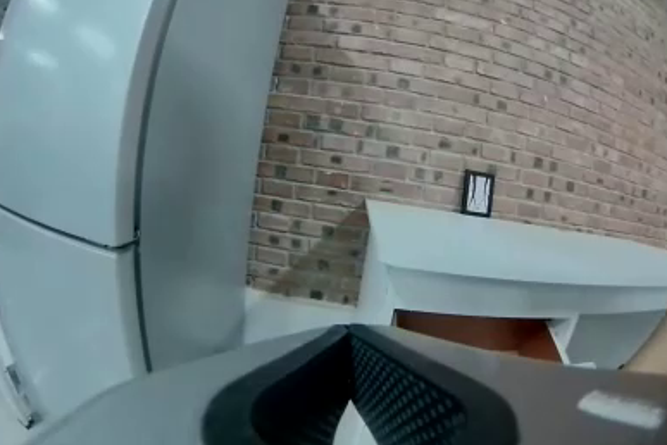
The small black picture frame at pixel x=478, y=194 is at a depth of 814 millimetres.
